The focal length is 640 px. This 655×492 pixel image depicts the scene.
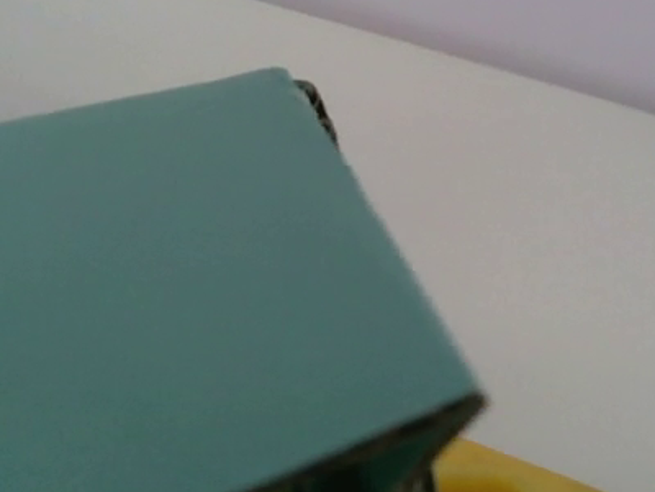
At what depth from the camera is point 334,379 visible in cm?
4.5

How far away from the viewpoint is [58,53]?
35.1 cm

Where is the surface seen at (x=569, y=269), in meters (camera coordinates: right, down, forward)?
(0.148, 0.014, 0.391)

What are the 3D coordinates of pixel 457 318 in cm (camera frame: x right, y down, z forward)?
(7.0, 3.9, 34.4)

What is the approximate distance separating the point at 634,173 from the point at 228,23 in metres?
0.310

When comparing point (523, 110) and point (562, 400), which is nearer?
point (562, 400)

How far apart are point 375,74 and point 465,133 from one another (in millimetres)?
73

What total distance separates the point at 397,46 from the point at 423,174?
11.7 centimetres

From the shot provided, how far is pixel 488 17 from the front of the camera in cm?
43.4

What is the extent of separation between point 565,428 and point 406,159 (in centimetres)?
17.6

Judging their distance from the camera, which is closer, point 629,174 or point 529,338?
point 529,338

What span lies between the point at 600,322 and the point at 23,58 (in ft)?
1.174

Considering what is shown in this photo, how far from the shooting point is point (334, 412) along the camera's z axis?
4.5cm

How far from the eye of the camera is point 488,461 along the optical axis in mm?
76

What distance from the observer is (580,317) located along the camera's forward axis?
0.374 m

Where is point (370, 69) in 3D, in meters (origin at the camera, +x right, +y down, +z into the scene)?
(0.030, -0.121, 0.431)

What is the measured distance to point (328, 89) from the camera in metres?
0.406

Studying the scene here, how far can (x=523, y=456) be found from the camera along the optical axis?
0.313 metres

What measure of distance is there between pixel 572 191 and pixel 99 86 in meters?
0.308

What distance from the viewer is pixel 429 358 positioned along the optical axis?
1.83 inches

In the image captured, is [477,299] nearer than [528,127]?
Yes
